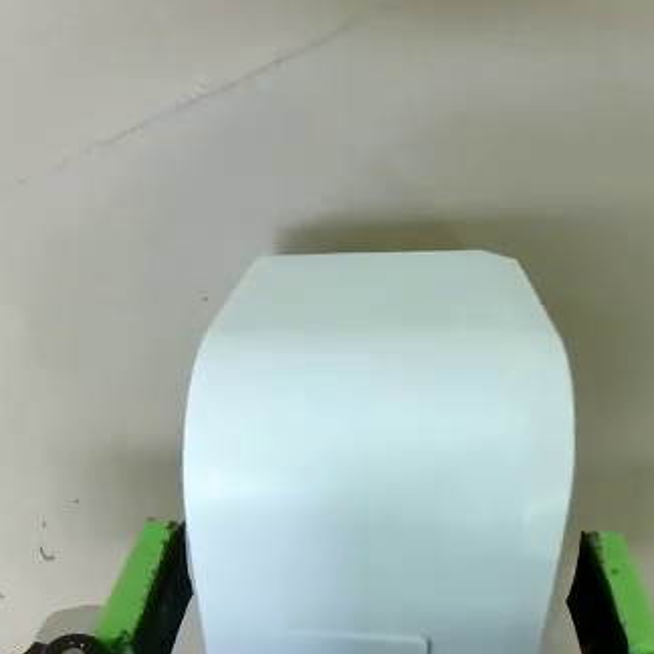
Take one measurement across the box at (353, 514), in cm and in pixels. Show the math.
Actual size ≈ 4.7 cm
Edges: (184, 514), (568, 514)
Size in the image = 568 − 184 = 384 px
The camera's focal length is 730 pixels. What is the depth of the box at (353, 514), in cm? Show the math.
Depth = focal length × actual size ÷ size in the image = 730 × 4.7 ÷ 384 = 8.9 cm
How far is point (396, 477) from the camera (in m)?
0.082
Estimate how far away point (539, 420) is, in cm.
8.3
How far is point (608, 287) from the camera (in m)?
0.147
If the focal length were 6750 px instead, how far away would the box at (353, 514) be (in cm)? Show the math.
Depth = focal length × actual size ÷ size in the image = 6750 × 4.7 ÷ 384 = 82.6 cm
